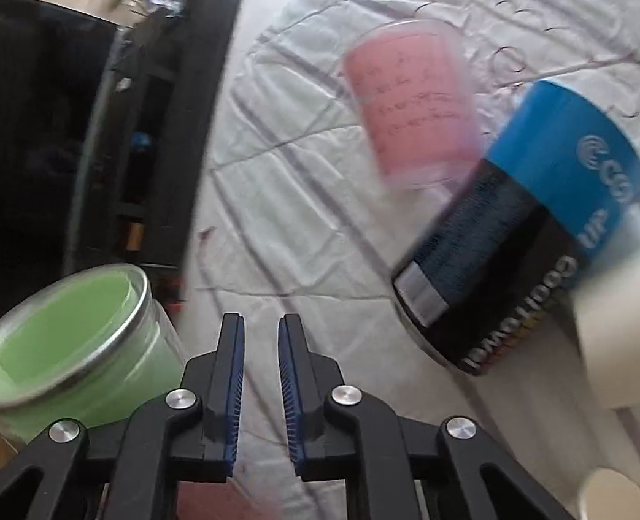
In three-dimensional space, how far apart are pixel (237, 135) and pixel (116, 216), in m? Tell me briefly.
Around 1.24 m.
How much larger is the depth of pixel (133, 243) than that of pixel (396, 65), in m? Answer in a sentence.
Depth difference is 1.25 m.
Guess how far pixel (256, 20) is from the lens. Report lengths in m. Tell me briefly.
Roughly 1.44 m.
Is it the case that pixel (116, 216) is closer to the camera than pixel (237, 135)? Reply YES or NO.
NO
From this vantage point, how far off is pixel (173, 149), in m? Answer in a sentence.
I'd say 1.43 m.
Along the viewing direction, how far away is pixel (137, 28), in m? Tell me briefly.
About 1.36 m.
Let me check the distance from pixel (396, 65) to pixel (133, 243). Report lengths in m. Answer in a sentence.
The distance is about 1.47 m.
